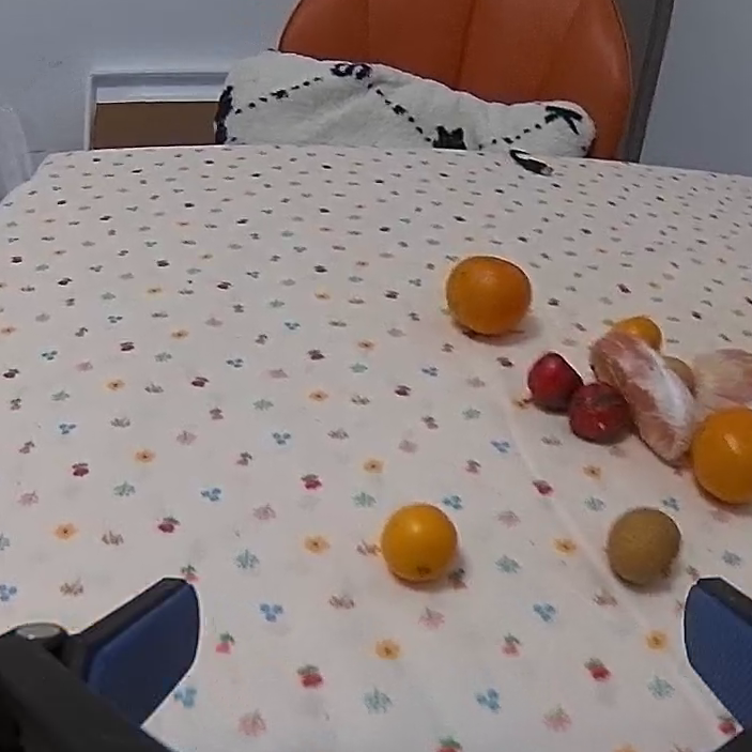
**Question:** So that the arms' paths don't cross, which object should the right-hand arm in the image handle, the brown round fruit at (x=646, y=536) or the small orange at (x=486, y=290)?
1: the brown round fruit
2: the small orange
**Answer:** 1: the brown round fruit

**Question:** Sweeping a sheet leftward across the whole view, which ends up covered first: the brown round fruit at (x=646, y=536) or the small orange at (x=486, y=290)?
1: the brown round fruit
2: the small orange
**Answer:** 1: the brown round fruit

